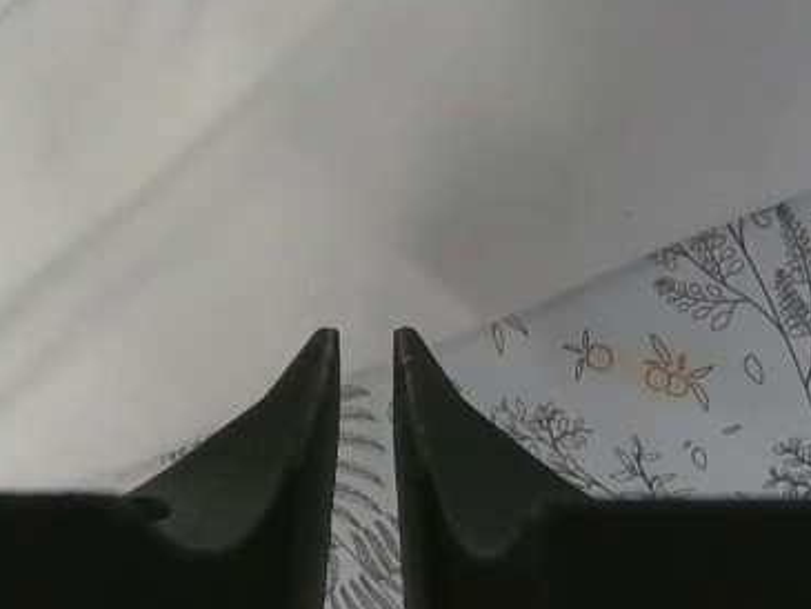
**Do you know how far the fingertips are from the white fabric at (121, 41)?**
About 92 mm

